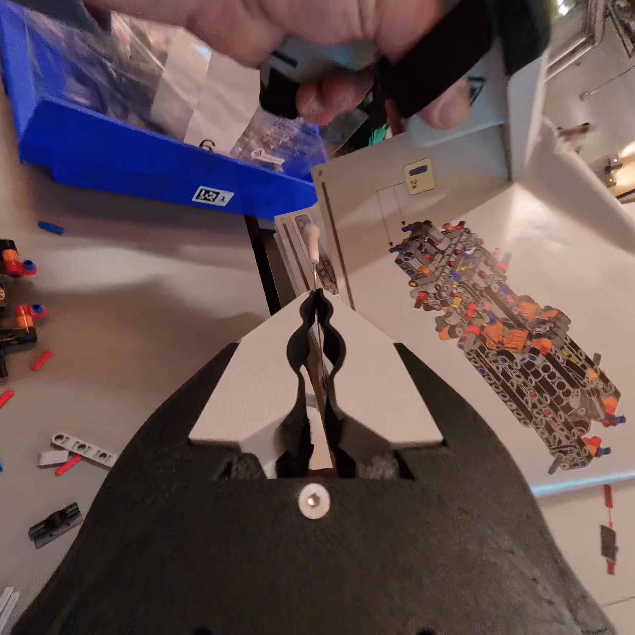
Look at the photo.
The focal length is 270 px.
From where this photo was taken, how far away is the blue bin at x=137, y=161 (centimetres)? about 23.2 centimetres
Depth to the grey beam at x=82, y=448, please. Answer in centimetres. about 20.5 centimetres
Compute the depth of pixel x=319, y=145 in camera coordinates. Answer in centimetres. about 26.8 centimetres
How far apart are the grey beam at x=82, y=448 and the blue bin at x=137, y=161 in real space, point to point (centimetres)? about 23.9 centimetres
